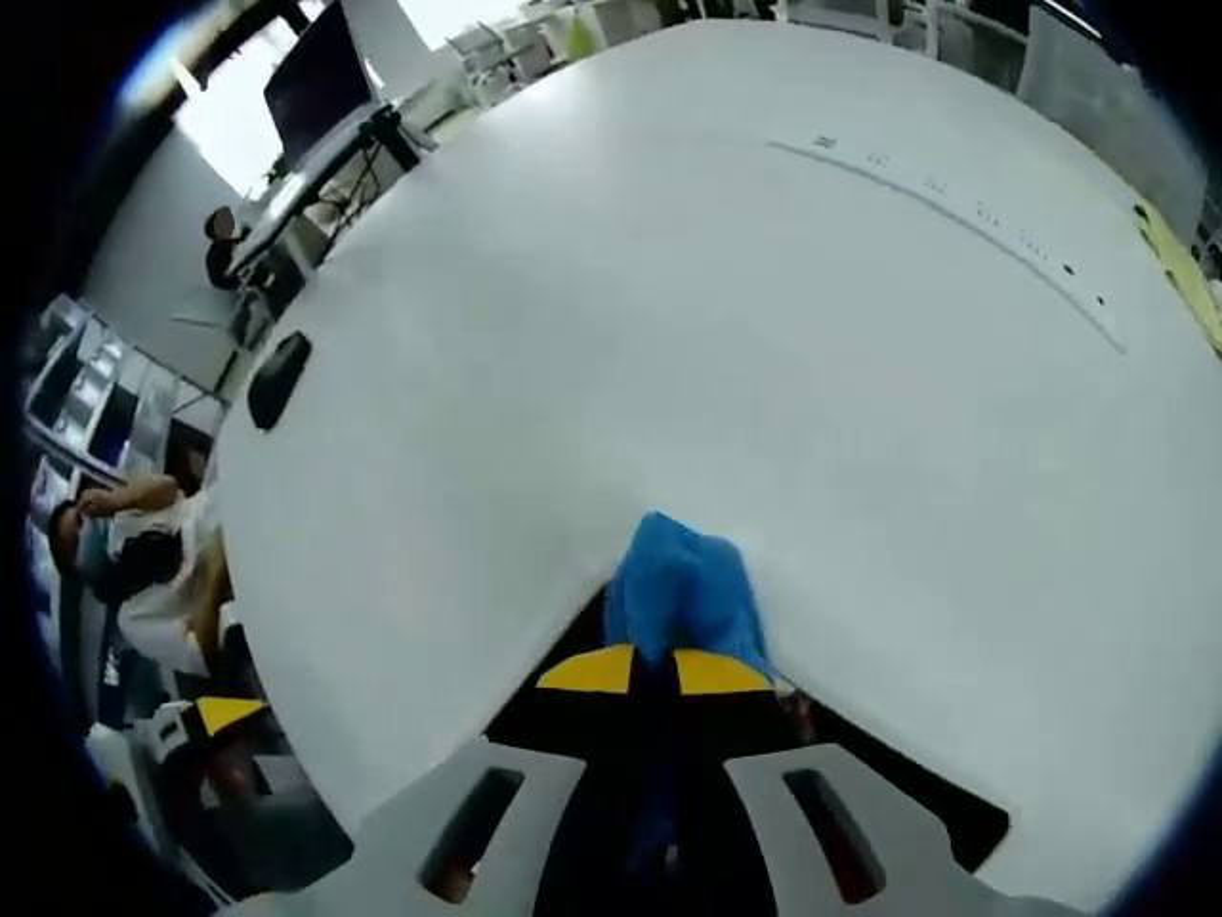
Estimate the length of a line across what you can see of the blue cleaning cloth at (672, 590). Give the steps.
True size: about 4.6 cm
Opposite edges: (611, 582), (753, 601)
Size in the image = sqrt((753 - 611)^2 + (601 - 582)^2) = 143 px
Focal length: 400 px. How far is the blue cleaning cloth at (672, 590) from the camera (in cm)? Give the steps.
Distance = focal length * true size / size in the image = 400 * 4.6 / 143 = 12.9 cm
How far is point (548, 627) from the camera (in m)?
0.15
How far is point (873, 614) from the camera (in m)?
0.12
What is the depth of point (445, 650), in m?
0.16
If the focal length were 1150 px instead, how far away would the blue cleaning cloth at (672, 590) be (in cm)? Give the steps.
Distance = focal length * true size / size in the image = 1150 * 4.6 / 143 = 37.0 cm
